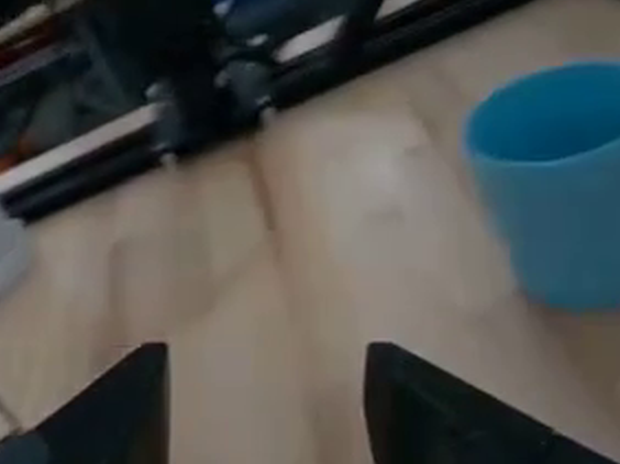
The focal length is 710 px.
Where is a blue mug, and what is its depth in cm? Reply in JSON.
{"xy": [570, 181], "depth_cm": 30.4}
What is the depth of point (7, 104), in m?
3.80
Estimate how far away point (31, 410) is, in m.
0.49
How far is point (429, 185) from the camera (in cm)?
50.2
